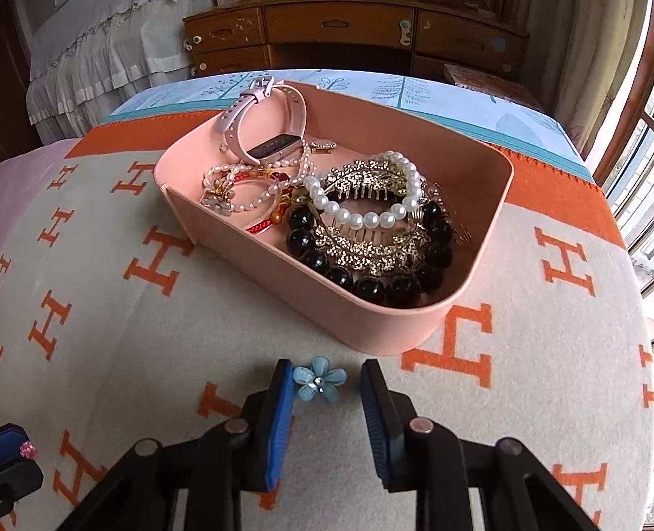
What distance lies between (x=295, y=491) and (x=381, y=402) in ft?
0.19

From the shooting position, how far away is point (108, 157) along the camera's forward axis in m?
0.26

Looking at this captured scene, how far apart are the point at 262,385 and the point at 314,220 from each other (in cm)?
8.8

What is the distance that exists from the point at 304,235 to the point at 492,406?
0.409ft

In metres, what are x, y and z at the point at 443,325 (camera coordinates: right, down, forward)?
(0.057, 0.028, 0.137)

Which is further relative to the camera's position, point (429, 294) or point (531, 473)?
point (429, 294)

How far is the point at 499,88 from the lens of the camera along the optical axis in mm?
568

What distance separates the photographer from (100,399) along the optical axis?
0.12m

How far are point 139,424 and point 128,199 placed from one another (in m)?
0.18

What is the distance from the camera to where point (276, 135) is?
0.23 meters

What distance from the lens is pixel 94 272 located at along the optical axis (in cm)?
16.8

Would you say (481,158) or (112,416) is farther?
(481,158)

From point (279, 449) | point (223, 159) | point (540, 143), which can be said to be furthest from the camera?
point (540, 143)

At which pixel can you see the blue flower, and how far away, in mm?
[317,385], 121 mm

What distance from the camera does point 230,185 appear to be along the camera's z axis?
185mm

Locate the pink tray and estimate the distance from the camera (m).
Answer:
(378,322), 0.100 m

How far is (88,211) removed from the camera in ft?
0.69

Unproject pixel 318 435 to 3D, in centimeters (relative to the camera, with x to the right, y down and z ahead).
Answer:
(-0.4, 7.0, 11.1)

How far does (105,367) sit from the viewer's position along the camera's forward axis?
5.08 inches
